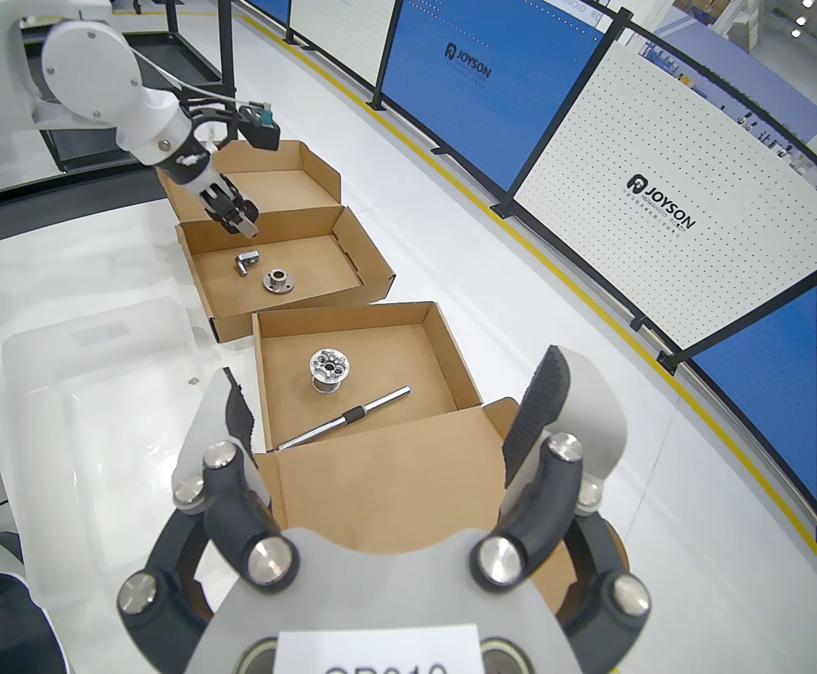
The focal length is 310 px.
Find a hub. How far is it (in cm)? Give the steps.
Location: (326, 370)
Edges: (329, 348), (329, 394)
Span in pixels = 394 − 348 = 46 px
Actual span ≈ 6.8 cm
Depth = focal length × actual span / span in pixels = 310 × 6.8 / 46 = 45.8 cm
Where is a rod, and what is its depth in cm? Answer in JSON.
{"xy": [347, 415], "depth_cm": 45.3}
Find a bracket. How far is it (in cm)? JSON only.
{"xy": [244, 261], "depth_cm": 54.8}
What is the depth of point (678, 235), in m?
1.420
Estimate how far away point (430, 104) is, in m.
1.969
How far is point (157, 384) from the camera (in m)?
0.416
